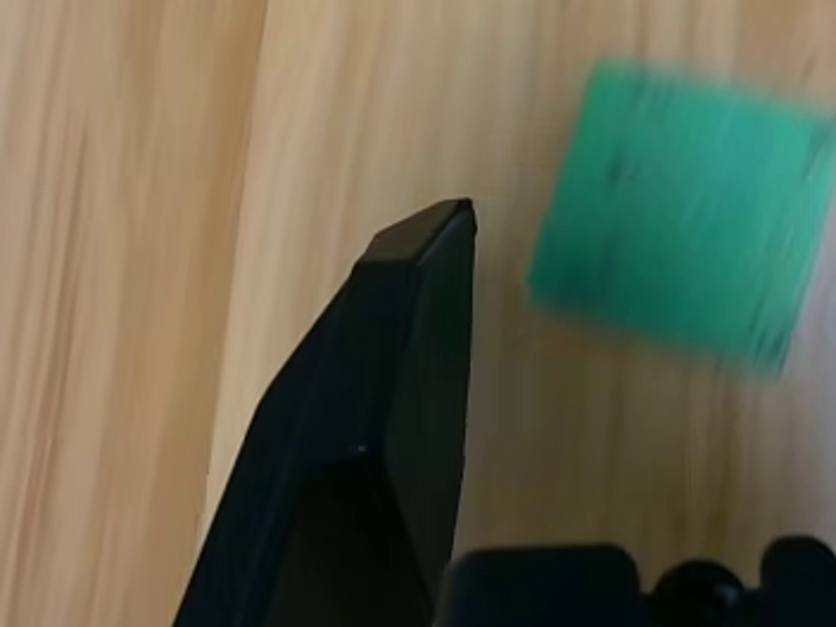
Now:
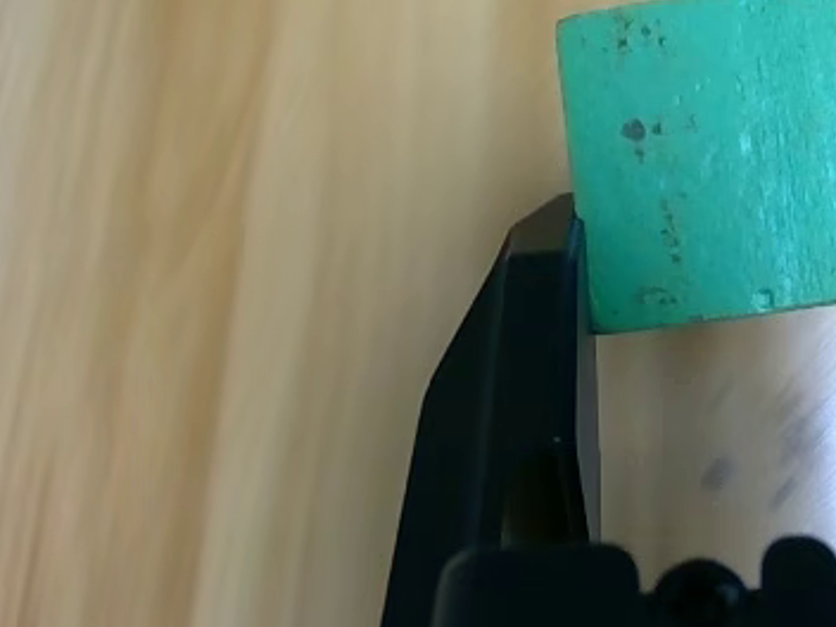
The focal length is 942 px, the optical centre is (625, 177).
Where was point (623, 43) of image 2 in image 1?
moved
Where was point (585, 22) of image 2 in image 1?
moved
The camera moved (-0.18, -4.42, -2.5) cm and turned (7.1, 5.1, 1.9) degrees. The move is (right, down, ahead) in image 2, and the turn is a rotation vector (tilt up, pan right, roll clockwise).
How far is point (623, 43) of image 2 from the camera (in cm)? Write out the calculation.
In image 1: it moved, so can't triangulate
Estimated depth ≈ 12.1 cm
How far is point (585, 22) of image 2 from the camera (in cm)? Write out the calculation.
In image 1: it moved, so can't triangulate
Estimated depth ≈ 12.2 cm
